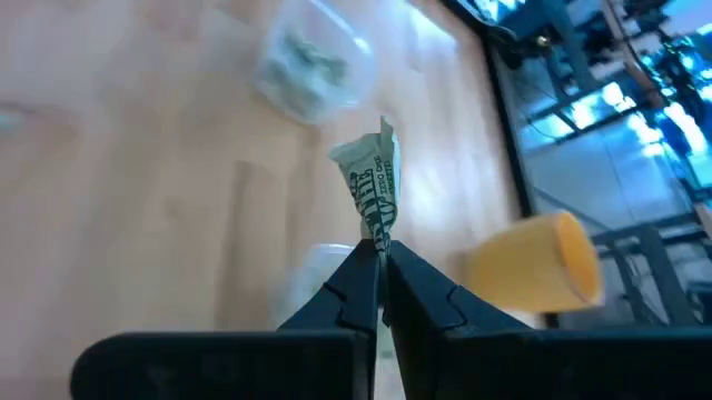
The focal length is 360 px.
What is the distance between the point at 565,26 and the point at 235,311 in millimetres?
3652

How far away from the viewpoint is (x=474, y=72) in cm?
58.1

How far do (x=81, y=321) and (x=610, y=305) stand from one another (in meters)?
3.447

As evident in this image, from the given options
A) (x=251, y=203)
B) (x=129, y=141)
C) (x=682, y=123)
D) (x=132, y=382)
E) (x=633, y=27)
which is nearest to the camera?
(x=132, y=382)

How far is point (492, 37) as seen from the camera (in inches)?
25.35

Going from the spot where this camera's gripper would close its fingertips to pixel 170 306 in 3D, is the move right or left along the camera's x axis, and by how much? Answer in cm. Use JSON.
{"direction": "left", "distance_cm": 10.9}

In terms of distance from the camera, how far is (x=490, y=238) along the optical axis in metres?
0.366

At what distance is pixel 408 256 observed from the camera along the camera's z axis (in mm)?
95

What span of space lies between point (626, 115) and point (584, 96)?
1.865 feet

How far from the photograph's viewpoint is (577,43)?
2943 millimetres

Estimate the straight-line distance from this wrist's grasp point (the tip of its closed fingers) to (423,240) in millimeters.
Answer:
249

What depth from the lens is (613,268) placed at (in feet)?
9.387

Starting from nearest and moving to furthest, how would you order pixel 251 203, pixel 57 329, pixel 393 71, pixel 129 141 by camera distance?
pixel 57 329
pixel 129 141
pixel 251 203
pixel 393 71

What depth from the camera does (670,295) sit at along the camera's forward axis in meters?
2.336

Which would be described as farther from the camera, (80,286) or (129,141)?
(129,141)

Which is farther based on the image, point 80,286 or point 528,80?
point 528,80

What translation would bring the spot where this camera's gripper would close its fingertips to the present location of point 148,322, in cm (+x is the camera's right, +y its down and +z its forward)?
(-11.6, 4.6, 7.6)

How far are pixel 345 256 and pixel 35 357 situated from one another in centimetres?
14.9

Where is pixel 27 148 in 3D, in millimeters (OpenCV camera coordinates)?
(-162, -25, 177)

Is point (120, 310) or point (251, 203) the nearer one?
point (120, 310)

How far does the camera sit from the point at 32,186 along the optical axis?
174mm

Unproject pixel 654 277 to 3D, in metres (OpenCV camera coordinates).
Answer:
(2.049, 0.541, 2.449)

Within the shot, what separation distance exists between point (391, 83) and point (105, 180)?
304 mm

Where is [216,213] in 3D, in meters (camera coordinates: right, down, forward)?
(-0.087, 0.010, 0.228)

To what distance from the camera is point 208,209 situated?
22.6cm

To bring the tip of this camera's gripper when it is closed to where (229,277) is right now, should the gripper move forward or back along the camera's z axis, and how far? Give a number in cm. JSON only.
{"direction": "forward", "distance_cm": 11.1}

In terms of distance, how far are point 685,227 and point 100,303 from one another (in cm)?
338.2
